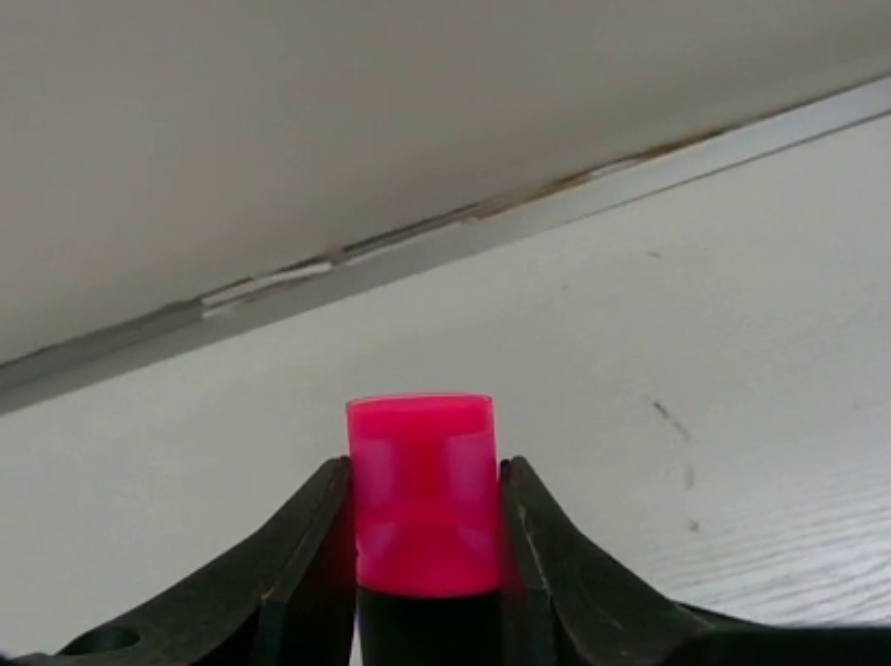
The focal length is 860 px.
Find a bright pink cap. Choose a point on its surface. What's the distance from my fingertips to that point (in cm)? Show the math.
Where the fingertips would meet: pixel (431, 478), depth ≈ 14.9 cm
Bright pink cap: pixel (426, 479), depth ≈ 13.5 cm
Forward = object depth - fingertip depth = 13.5 - 14.9 = -1.4 cm
Right of the fingertips ≈ 0.0 cm
Down from the fingertips ≈ -0.2 cm
Total distance = √(forward² + right² + down²) = √((-1.4)² + 0.0² + (-0.2)²) = 1.4 cm
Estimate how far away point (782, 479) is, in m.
0.34
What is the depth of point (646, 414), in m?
0.37
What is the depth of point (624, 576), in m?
0.09
